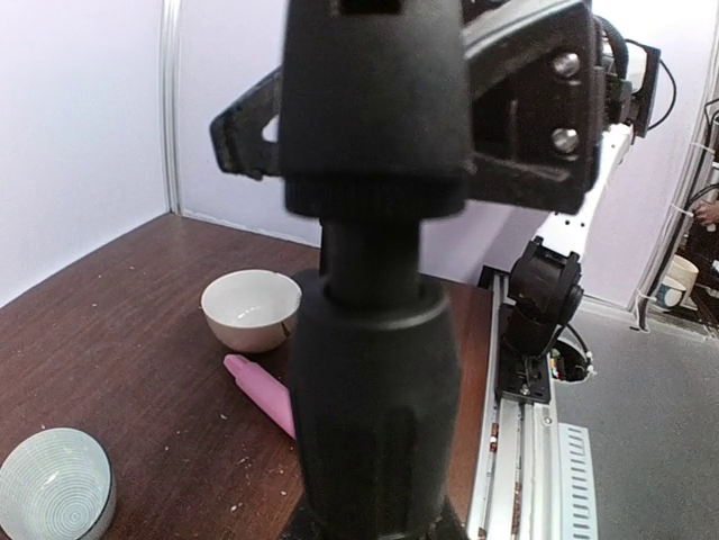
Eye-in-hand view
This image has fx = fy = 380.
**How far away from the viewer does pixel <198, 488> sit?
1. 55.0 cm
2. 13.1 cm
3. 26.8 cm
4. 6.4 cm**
3.

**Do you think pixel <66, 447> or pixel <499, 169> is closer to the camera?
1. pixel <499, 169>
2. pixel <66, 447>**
1.

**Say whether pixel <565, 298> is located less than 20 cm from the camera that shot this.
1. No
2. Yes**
1.

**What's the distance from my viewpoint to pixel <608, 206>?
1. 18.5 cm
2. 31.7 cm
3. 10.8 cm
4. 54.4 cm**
4.

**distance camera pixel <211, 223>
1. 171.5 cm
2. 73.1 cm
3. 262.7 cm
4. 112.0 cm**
2.

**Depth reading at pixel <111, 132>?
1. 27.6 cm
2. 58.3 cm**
2.

